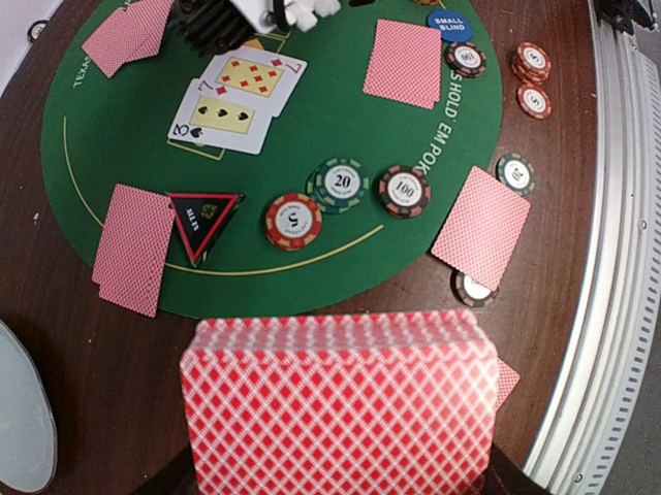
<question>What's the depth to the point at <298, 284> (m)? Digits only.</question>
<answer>0.259</answer>
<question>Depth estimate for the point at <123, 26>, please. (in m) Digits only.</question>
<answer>0.270</answer>
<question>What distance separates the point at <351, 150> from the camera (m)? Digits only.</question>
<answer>0.270</answer>
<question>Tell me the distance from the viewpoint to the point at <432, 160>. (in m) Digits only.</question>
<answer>0.272</answer>
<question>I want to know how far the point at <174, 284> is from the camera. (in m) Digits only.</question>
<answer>0.254</answer>
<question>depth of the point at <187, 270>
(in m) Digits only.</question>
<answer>0.256</answer>
